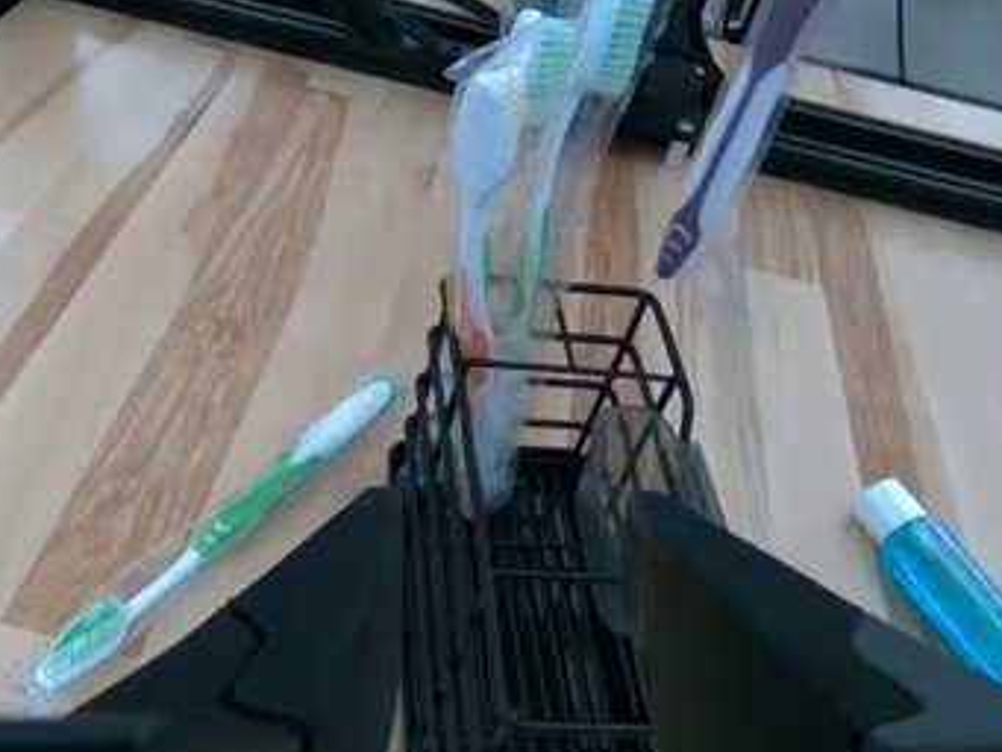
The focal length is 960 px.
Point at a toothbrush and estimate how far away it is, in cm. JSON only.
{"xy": [92, 635], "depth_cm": 30.4}
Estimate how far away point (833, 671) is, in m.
0.065
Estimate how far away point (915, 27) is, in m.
3.311
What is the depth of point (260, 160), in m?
0.512
